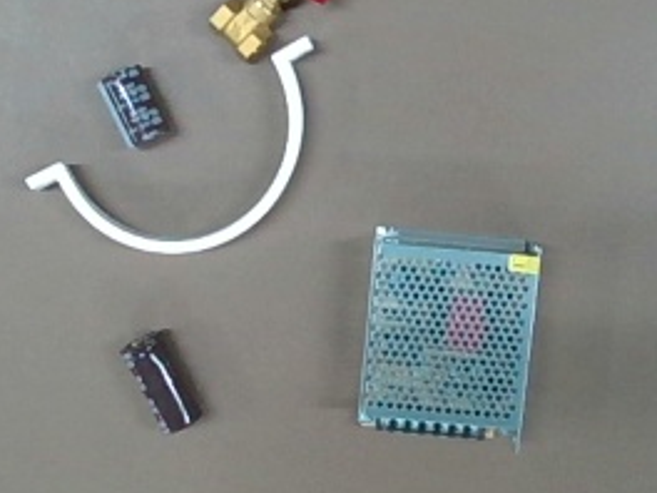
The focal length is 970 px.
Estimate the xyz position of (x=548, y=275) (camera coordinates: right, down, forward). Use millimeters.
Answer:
(143, 18, 629)

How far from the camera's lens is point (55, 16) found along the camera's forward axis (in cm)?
60.8

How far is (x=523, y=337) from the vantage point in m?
0.598

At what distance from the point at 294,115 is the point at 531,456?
27.3 cm

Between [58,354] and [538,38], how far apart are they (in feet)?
1.225

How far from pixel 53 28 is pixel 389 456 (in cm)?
35.4

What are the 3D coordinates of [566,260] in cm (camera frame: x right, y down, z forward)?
(15.4, 0.8, 62.8)

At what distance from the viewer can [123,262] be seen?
0.630 meters

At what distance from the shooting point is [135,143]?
1.953 feet

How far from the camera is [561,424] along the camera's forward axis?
64.3 centimetres

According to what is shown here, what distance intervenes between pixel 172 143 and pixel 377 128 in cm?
13.2

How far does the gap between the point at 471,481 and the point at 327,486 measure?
0.313 feet

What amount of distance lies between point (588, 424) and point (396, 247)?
0.181m

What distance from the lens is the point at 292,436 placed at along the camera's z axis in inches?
25.38

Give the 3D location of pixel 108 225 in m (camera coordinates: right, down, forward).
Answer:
(-0.138, -0.014, 0.604)

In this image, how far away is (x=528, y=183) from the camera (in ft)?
2.038

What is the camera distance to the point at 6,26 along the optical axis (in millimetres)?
609

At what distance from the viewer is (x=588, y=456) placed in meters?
0.645
